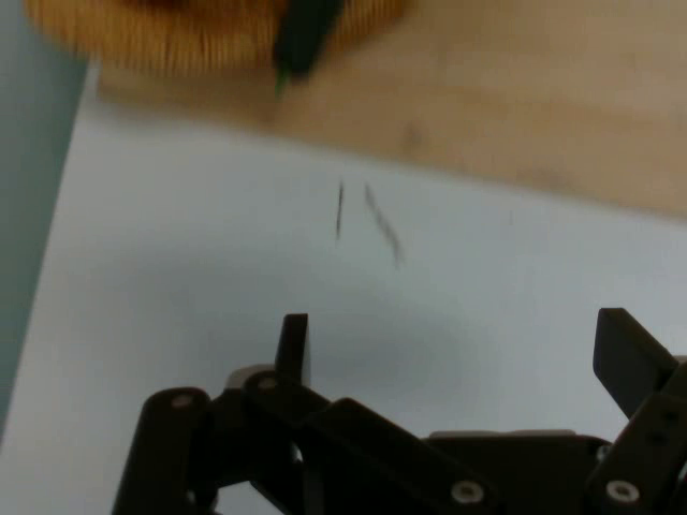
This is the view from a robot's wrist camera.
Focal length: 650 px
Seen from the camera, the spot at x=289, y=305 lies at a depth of 38.4 centimetres.
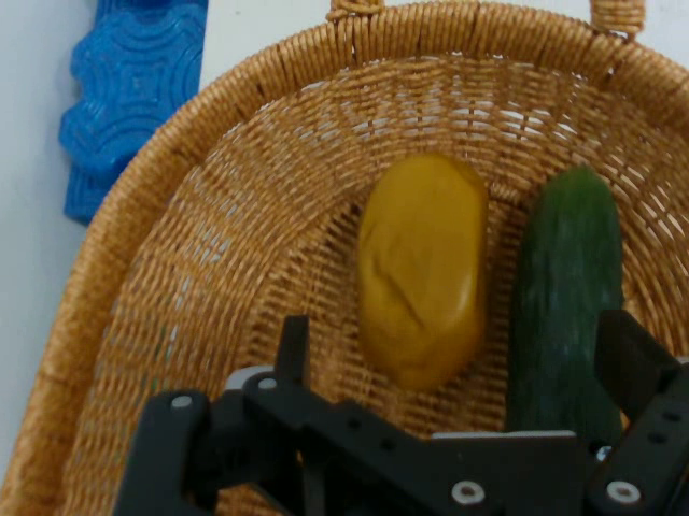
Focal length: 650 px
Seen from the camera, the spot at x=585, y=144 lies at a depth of 26.9 centimetres.
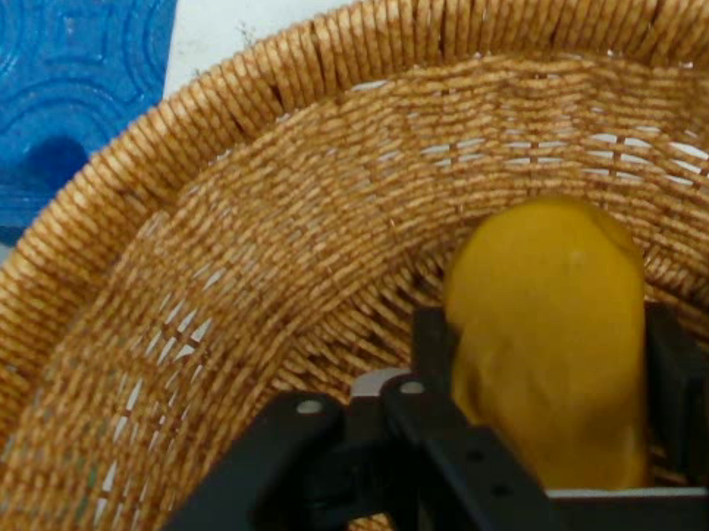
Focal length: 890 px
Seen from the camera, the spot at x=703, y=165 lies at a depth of 22.4 centimetres.
